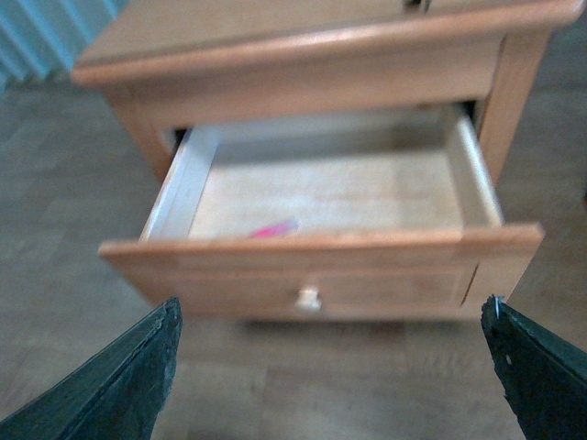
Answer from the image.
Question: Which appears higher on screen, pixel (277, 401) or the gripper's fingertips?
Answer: the gripper's fingertips

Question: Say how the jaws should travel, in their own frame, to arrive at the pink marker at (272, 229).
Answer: left 3.5cm; down 16.2cm; forward 31.2cm

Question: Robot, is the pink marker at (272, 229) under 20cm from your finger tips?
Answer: no

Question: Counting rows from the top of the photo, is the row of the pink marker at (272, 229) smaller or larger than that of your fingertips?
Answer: smaller

